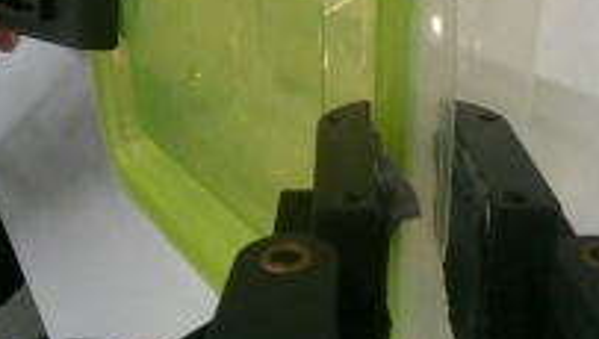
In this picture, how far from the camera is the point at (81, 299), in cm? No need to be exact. 28 centimeters
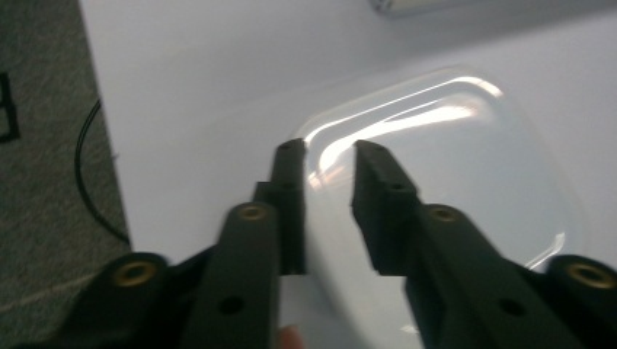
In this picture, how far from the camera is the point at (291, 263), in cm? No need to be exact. 9 centimeters
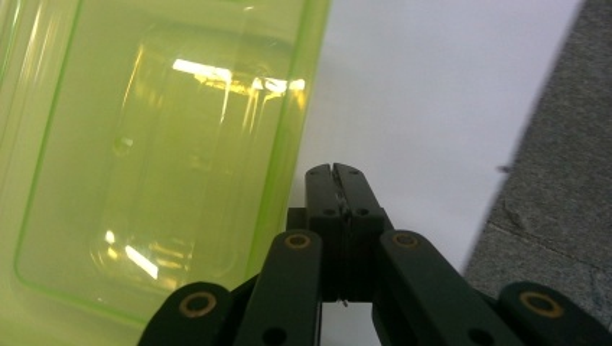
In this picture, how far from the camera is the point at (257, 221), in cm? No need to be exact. 15 centimeters
